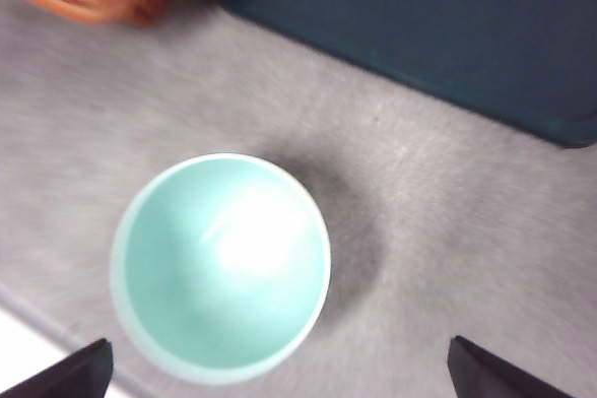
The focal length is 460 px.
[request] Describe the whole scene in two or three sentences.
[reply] A pale teal bowl sits on a mottled grey surface, with a bright glare inside it. A dark, flat object with a rounded corner lies at the upper right, and part of a blurry orange object shows at the top left. Two dark gripper tips poke in at the bottom corners.
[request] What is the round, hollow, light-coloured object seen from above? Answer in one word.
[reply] Bowl
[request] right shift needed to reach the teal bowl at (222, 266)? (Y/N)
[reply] N.
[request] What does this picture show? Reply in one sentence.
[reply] The picture shows a top-down view of a light teal bowl on a grey surface, with a dark flat item and part of an orange object near the top edge.
